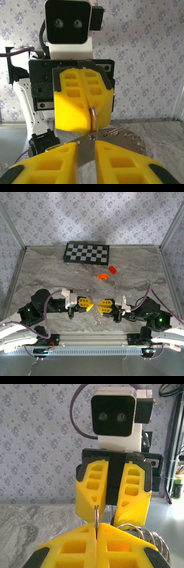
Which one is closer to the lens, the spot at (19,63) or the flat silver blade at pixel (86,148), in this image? The flat silver blade at pixel (86,148)
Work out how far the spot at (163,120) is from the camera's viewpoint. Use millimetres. Approximately 955mm
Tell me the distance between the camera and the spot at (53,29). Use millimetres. Approximately 143mm
